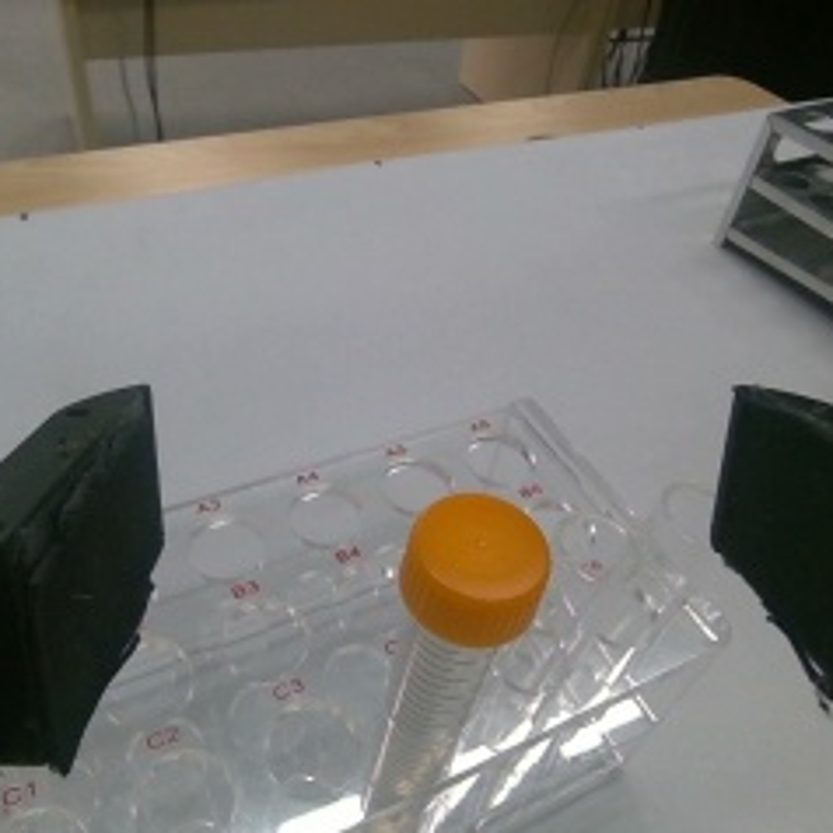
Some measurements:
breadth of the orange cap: 0.8 inches
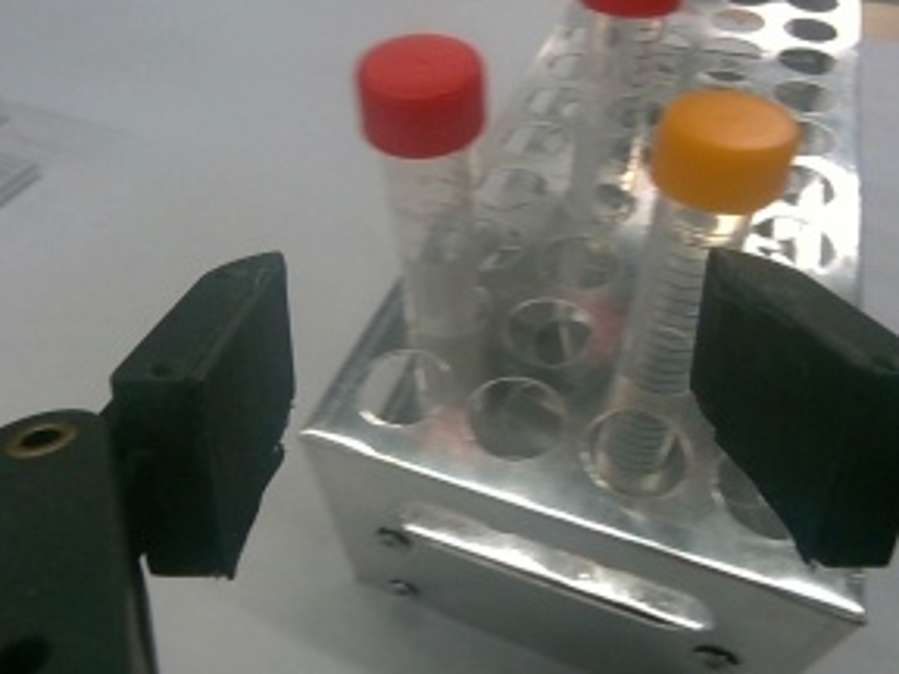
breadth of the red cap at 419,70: 0.7 inches
